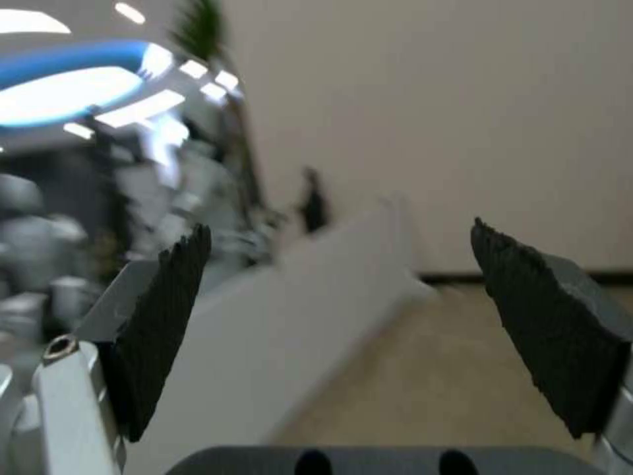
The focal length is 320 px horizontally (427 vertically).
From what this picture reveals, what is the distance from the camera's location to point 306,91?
1.993m

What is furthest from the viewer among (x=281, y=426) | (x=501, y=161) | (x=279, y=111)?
(x=279, y=111)

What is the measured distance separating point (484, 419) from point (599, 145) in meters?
0.846

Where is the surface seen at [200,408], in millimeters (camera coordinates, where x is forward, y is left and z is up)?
(909, 335, -360)

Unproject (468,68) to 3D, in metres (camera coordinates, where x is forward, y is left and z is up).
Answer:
(1.347, -0.636, 0.542)

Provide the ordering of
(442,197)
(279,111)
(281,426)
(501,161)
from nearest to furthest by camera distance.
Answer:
(281,426) → (501,161) → (442,197) → (279,111)

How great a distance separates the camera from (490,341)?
1.172 metres

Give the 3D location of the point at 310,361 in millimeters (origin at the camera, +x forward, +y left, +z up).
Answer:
(1191, 25, -339)

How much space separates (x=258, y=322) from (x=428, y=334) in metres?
0.725

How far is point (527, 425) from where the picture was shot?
82.3 cm

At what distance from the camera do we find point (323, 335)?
1245 mm

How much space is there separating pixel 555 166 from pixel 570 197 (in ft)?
0.335

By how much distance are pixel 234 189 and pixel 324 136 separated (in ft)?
2.218

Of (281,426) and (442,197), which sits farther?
(442,197)

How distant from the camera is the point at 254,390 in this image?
3.378ft

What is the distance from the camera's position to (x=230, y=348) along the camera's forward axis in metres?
0.981

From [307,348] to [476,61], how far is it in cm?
110.8

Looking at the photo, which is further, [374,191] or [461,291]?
[374,191]

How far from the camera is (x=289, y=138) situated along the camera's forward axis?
7.194 ft

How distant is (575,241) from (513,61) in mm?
573

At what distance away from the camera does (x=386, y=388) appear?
1118 millimetres

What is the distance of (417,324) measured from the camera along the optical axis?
4.711 feet

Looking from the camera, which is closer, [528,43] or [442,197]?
[528,43]
